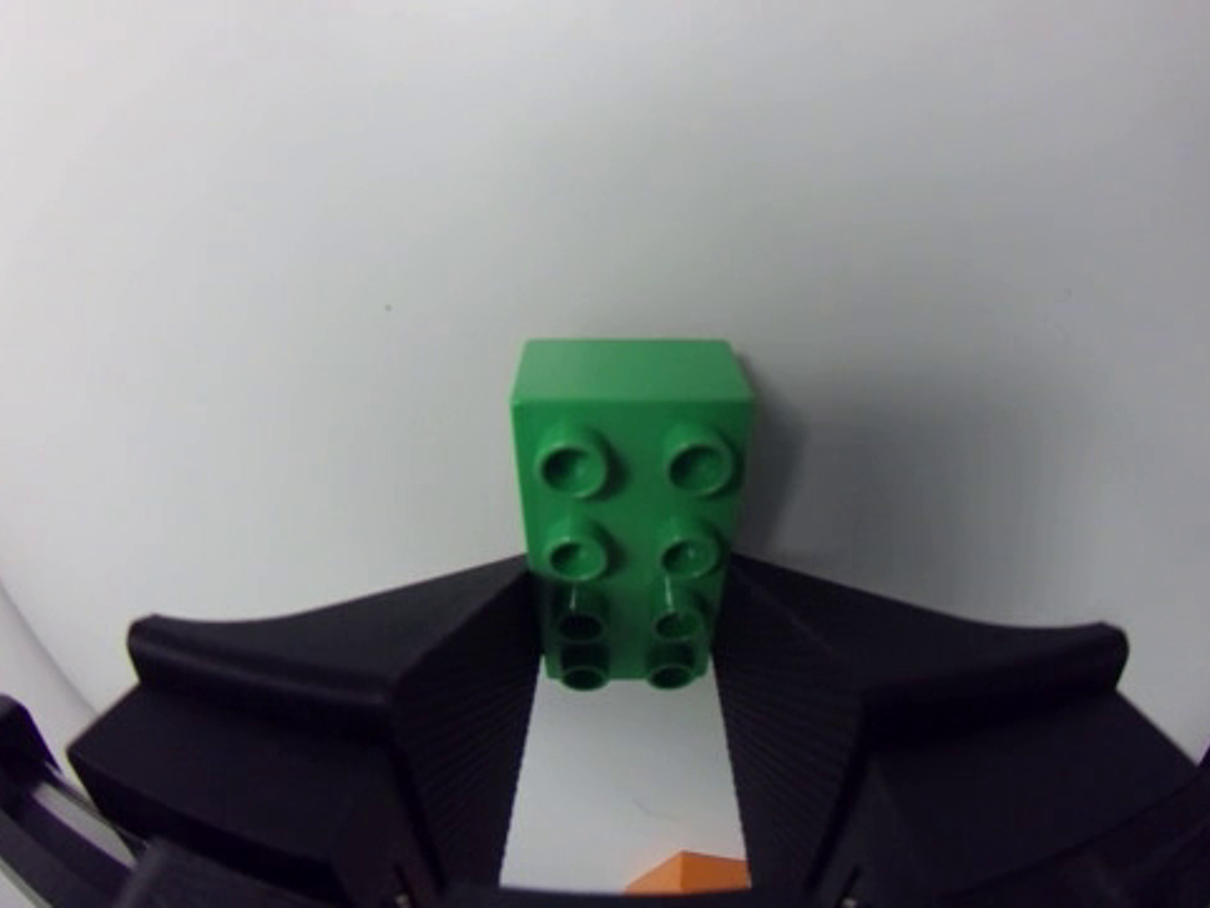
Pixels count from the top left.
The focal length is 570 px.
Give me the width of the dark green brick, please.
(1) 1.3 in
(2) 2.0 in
1
